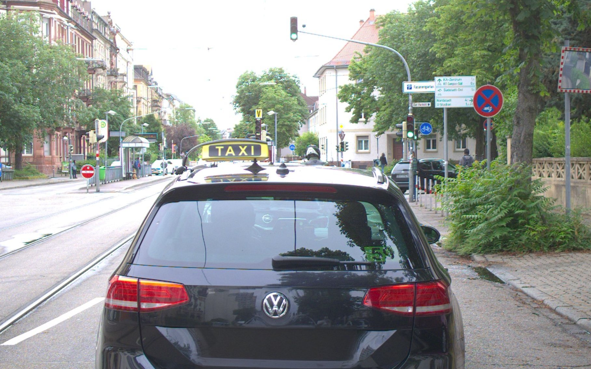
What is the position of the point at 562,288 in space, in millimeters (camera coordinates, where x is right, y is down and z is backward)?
(3271, 1274, -13685)

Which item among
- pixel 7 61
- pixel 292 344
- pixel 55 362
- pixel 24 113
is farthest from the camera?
pixel 24 113

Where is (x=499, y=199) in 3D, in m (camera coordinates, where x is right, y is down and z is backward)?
(3.39, 0.25, -18.51)

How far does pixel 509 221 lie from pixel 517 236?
1.52 ft

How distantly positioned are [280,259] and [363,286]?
37cm

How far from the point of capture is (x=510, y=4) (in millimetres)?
18302

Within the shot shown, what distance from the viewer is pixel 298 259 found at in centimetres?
479

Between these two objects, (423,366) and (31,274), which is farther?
(31,274)

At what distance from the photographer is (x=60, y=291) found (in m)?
12.6

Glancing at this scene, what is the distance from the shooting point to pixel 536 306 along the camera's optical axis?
40.0 ft

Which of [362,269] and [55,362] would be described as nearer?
[362,269]

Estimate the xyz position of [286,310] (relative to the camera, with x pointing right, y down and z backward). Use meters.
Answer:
(-0.04, 0.52, -4.66)

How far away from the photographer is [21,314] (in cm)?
1099

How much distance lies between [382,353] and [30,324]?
6.17 metres

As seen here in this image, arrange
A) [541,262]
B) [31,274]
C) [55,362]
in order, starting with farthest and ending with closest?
[541,262]
[31,274]
[55,362]

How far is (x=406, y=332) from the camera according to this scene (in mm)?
4769

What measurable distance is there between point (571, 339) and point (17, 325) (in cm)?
508

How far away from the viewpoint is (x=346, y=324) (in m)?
4.72

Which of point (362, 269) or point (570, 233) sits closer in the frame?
point (362, 269)

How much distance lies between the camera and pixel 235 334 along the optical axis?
15.6 feet

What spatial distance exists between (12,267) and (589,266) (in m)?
8.15

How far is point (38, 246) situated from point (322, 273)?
50.4 ft

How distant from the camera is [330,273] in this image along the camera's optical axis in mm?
4793
